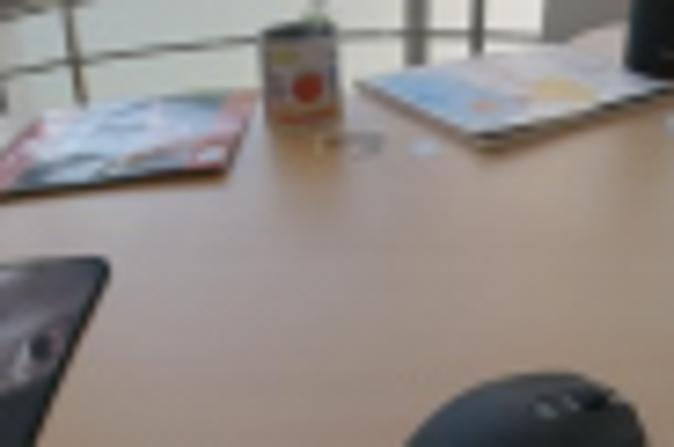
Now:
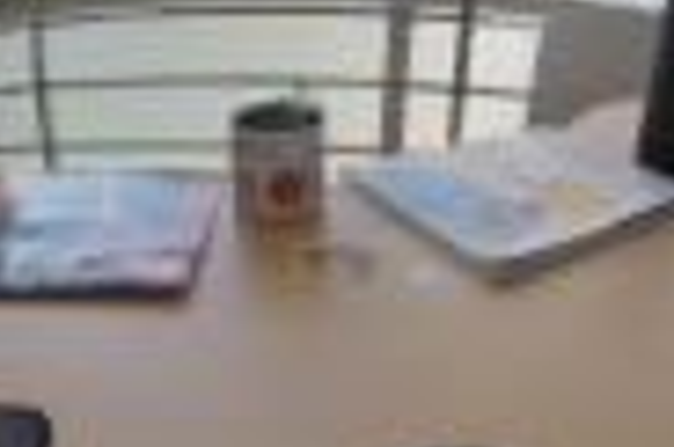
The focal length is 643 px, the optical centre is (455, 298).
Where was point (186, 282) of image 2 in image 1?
[225, 164]
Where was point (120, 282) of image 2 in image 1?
[169, 168]
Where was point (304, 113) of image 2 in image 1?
[319, 26]
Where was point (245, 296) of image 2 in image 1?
[274, 171]
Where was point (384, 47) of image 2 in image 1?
out of view
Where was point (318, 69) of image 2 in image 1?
[342, 25]
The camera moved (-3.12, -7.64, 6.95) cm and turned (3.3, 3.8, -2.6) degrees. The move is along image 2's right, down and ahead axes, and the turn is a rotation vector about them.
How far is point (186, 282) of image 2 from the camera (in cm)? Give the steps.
Match in image 1: (225, 164)
Lens distortion: too large to triangulate
Estimated depth ≈ 39.6 cm
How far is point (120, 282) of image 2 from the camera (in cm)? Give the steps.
Match in image 1: (169, 168)
Lens distortion: too large to triangulate
Estimated depth ≈ 38.5 cm
